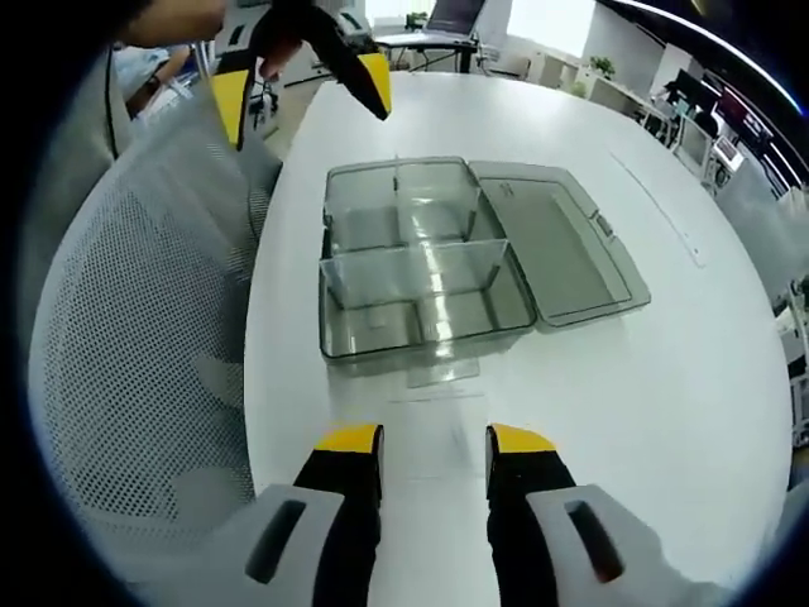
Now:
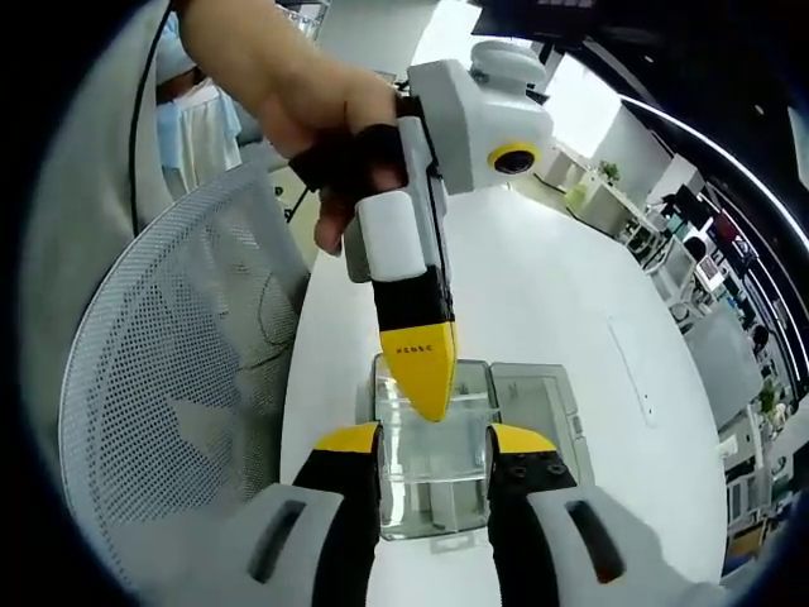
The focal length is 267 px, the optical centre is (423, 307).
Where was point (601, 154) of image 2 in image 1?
[589, 51]
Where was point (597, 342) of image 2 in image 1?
[612, 175]
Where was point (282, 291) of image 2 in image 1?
[255, 178]
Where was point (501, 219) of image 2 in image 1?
[479, 91]
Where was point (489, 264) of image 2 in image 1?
[469, 118]
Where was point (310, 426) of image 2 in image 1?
[278, 271]
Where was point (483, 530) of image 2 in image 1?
[509, 371]
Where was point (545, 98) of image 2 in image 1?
out of view
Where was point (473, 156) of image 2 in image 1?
out of view
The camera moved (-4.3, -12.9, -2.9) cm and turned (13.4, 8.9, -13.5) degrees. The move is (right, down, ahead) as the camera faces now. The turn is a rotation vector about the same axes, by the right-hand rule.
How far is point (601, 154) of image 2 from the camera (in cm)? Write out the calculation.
Same point in image 1: (589, 51)
Lens distortion: too large to triangulate
Estimated depth ≈ 369.3 cm
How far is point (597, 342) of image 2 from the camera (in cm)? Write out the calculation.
Same point in image 1: (612, 175)
Lens distortion: too large to triangulate
Estimated depth ≈ 43.0 cm
